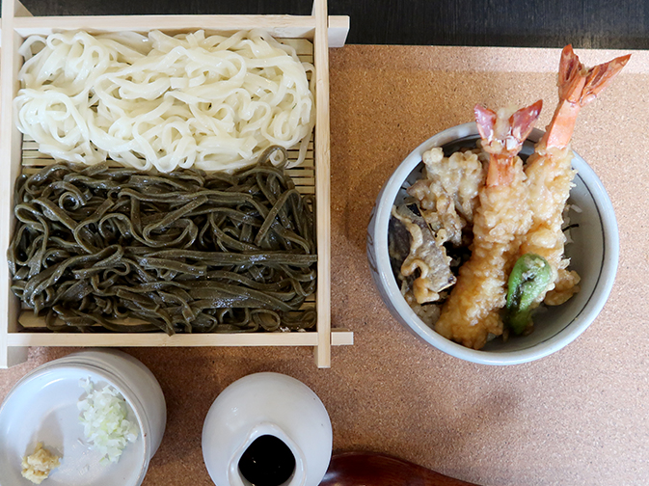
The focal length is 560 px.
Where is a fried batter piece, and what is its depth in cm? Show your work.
Position in the image: (560, 171)
Edges: (539, 302), (570, 45)
Size in the image = √((570 − 539)² + (302 − 45)²) = 259 px
Physical size ≈ 12.4 cm
Distance = focal length × physical size ÷ size in the image = 560 × 12.4 ÷ 259 = 26.8 cm
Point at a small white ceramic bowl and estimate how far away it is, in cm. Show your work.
Position in the image: (581, 254)
Edges: (369, 234), (612, 281)
Size in the image = √((612 − 369)² + (281 − 234)²) = 248 px
Physical size ≈ 12.0 cm
Distance = focal length × physical size ÷ size in the image = 560 × 12.0 ÷ 248 = 27.1 cm
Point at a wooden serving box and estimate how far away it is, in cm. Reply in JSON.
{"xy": [29, 160], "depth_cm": 32.2}
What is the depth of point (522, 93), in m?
0.338
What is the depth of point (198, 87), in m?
0.313
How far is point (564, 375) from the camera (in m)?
0.333
